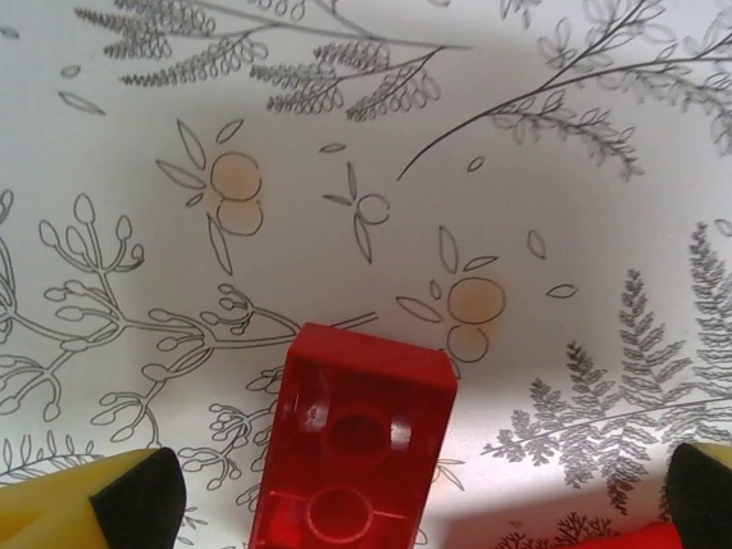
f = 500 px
Could you tell me the side and height adjustment to line the gripper up with the red brick located at x=349, y=479 (centimetres)?
left: 1.5 cm; down: 0.5 cm

Estimate the distance from the camera to the red brick located at x=349, y=479. Measure in centimetres.
9.8 cm

